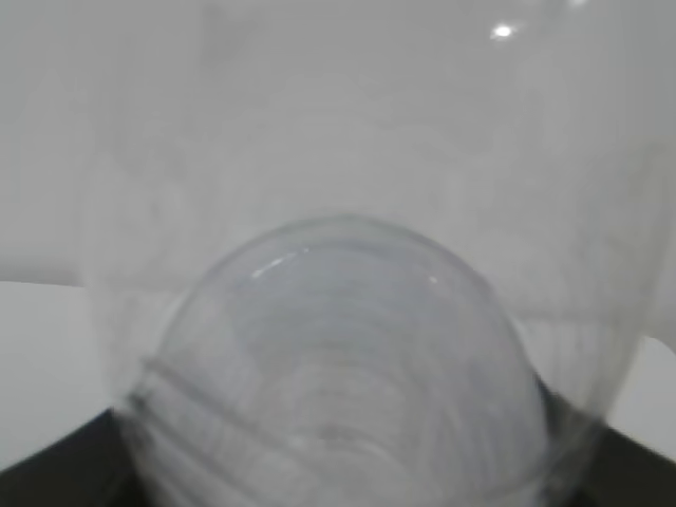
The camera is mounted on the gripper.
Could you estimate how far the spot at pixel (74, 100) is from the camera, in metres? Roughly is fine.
About 0.34m.
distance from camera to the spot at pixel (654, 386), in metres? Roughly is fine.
Somewhere near 0.37m.
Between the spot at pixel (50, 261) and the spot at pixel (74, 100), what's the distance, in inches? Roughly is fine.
About 6in, straight-line.
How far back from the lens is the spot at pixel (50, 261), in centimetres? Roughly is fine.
About 42cm.
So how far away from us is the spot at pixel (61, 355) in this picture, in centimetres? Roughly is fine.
About 34cm.
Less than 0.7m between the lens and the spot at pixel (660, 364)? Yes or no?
Yes
